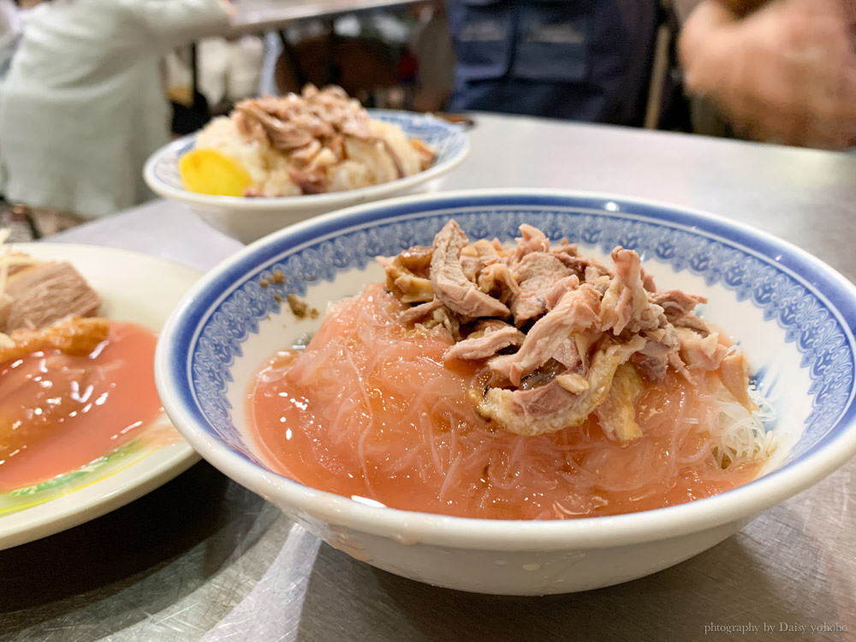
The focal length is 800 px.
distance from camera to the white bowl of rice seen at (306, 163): 352 mm.
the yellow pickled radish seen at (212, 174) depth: 355 mm.
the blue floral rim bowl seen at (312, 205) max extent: 128 mm.
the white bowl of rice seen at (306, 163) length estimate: 145 mm.
